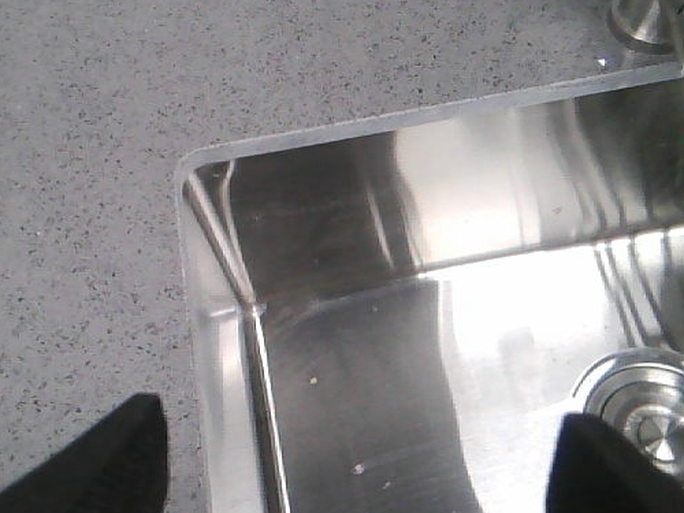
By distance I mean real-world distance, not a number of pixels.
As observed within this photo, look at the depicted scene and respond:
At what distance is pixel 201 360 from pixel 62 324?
0.269 feet

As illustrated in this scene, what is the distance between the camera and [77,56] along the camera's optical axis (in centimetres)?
41.6

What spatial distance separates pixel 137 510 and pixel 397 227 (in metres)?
0.405

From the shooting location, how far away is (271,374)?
50.9 cm

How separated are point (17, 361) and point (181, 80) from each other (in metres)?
0.188

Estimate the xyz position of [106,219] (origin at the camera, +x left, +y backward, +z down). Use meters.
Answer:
(0.128, -0.361, -0.020)

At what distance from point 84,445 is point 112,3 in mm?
411

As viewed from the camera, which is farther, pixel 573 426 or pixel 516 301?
pixel 516 301

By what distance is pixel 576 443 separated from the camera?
0.330ft

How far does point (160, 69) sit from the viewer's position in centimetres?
41.2

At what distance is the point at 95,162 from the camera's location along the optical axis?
1.244ft

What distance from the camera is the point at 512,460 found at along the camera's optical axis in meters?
0.469

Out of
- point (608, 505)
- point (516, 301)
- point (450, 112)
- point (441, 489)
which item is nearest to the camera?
point (608, 505)

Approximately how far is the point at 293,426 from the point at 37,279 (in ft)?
0.724

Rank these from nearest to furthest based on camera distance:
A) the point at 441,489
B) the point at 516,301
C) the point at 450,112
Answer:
1. the point at 450,112
2. the point at 441,489
3. the point at 516,301

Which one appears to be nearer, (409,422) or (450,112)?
(450,112)

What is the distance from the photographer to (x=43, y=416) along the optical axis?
0.311 meters

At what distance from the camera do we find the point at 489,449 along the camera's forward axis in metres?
0.470

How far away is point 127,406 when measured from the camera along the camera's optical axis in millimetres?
103

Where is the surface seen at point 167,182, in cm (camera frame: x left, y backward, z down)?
(9.7, -37.2, -4.1)

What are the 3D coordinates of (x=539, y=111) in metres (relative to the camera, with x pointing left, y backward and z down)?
(-0.114, -0.394, -0.084)

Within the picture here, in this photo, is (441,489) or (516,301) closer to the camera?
(441,489)

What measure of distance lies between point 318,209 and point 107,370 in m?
0.168
